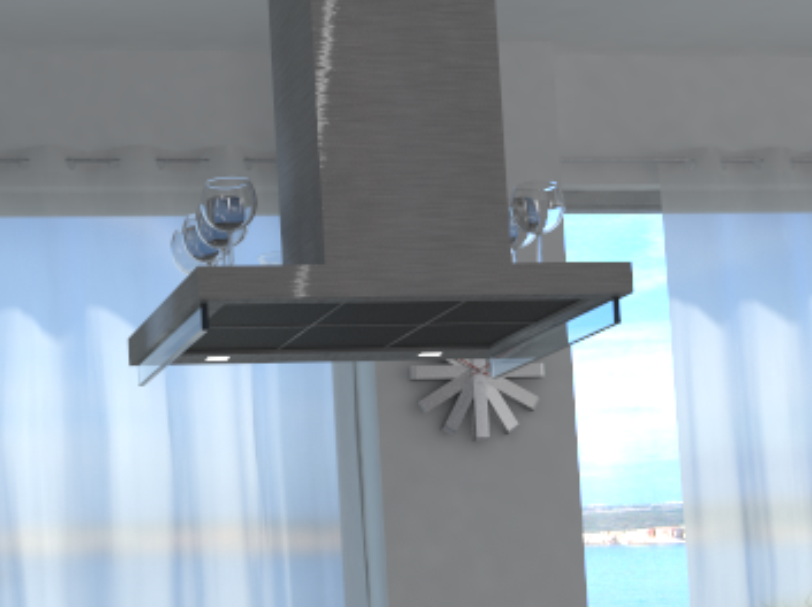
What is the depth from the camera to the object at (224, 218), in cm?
450.7
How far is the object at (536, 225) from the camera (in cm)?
469.1
